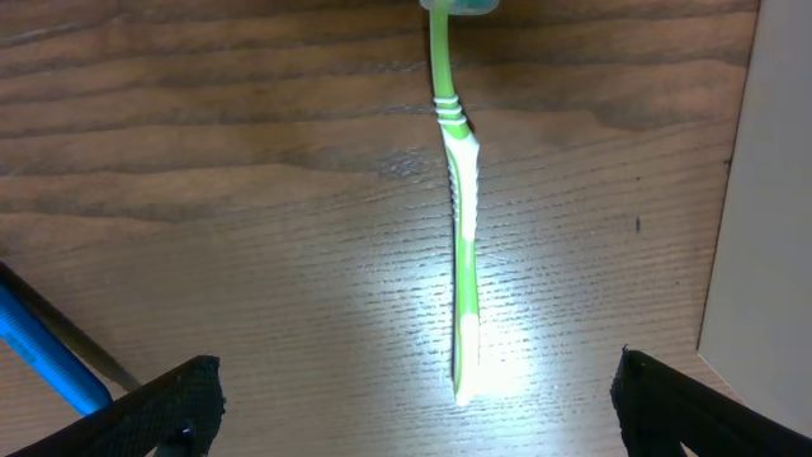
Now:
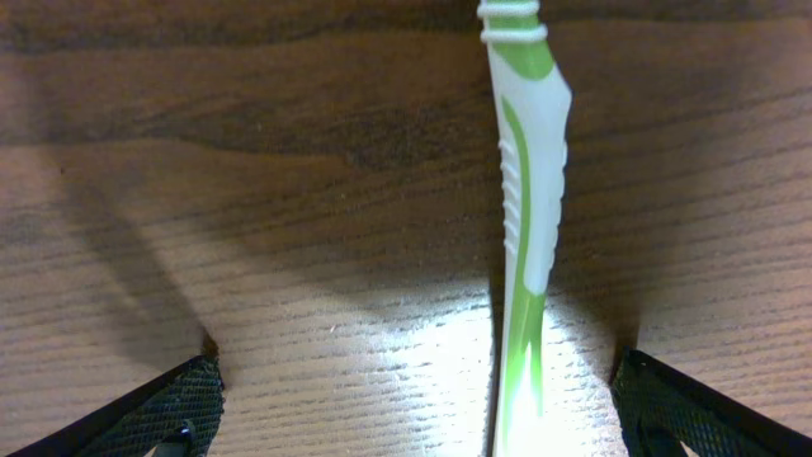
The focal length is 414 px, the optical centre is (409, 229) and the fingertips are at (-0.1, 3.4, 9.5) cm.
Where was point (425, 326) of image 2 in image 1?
[414, 266]
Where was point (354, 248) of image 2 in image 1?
[377, 220]
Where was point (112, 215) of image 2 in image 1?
[251, 203]
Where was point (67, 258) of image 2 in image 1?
[225, 226]
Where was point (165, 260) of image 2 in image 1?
[274, 227]
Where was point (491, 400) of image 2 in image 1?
[454, 312]
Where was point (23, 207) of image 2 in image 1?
[208, 199]
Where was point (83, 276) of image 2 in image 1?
[231, 236]
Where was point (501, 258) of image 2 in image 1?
[454, 225]
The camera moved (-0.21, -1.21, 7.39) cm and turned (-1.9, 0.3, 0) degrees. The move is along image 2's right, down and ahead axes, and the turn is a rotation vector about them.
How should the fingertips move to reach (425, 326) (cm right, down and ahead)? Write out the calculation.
Match in image 1: (414, 266)
Lens distortion: small
With the camera's turn undone = (414, 266) rotated by (1.9, -0.3, 0) degrees = (412, 252)
Shift in y = 252 - 326 = -74 px
Pixels from centre = 252 - 229 = 23 px
Depth = (focal length · move down - pixels from centre · move ahead) / shift = (414 · (-1.21) - 23 · 7.39) / (-74) = (-500.94 - 169.97) / (-74) = -670.91 / (-74) = 9.1 cm
Right of the camera = (x - centre x) · depth / focal length = (425 - 409) · 9.1 / 414 = 0.4 cm
Down from the camera = (y - centre y) · depth / focal length = (326 - 229) · 9.1 / 414 = 2.1 cm
Offset = (right, down, depth) - fingertips = (0.4, 2.1, 9.1) - (-0.1, 3.4, 9.5) = (0.5, -1.3, -0.4) cm
Between the fingers? maybe
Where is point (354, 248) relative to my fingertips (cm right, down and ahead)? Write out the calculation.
Match in image 1: (377, 220)
Lens distortion: small
With the camera's turn undone = (377, 220) rotated by (1.9, -0.3, 0) degrees = (375, 206)
Shift in y = 206 - 248 = -42 px
Pixels from centre = 206 - 229 = -23 px
Depth = (focal length · move down - pixels from centre · move ahead) / shift = (414 · (-1.21) - (-23) · 7.39) / (-42) = (-500.94 - (-169.97)) / (-42) = -330.97 / (-42) = 7.9 cm
Right of the camera = (x - centre x) · depth / focal length = (354 - 409) · 7.9 / 414 = -1.0 cm
Down from the camera = (y - centre y) · depth / focal length = (248 - 229) · 7.9 / 414 = 0.4 cm
Offset = (right, down, depth) - fingertips = (-1.0, 0.4, 7.9) - (-0.1, 3.4, 9.5) = (-0.9, -3.0, -1.6) cm
Between the fingers? no
